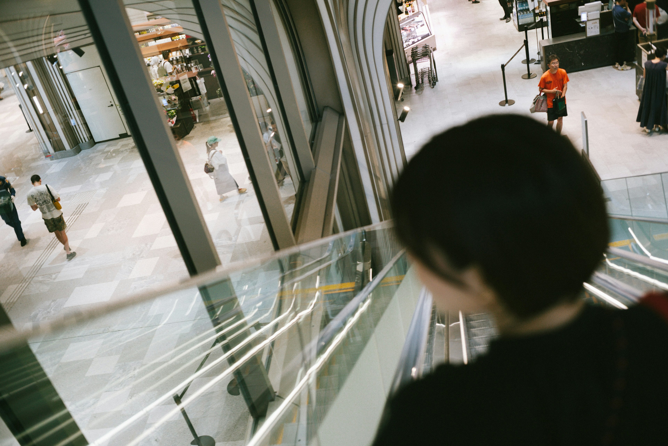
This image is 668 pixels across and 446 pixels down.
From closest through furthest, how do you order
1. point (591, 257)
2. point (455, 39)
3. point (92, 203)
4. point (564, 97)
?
1. point (591, 257)
2. point (92, 203)
3. point (564, 97)
4. point (455, 39)

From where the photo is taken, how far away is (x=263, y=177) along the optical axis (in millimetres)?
4973

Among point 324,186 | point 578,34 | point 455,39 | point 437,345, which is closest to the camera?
point 437,345

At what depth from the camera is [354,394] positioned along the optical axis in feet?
8.66

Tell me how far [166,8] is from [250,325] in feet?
9.04

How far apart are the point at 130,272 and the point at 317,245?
4.65ft

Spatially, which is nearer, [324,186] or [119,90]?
[119,90]

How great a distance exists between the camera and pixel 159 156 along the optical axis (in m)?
3.15

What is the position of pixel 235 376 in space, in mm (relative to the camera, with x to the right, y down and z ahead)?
(-436, 678, 2184)

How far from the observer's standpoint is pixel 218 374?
204cm

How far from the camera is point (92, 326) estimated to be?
61.9 inches

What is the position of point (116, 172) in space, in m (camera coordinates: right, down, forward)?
(-1.33, -0.31, 3.03)

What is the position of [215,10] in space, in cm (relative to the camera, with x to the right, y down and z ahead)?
(-103, -185, 430)

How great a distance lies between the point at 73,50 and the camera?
9.00 feet

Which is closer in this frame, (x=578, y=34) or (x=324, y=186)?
(x=324, y=186)

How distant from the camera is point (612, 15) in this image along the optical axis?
1404 cm

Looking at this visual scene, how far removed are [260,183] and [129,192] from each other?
197 cm

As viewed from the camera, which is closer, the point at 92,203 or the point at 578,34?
the point at 92,203

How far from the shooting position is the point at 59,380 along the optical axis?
1636 mm

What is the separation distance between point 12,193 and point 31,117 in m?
0.39

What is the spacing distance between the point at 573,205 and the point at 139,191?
2.96 metres

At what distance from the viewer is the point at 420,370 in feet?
7.64

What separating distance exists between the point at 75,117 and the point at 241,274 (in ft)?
4.24
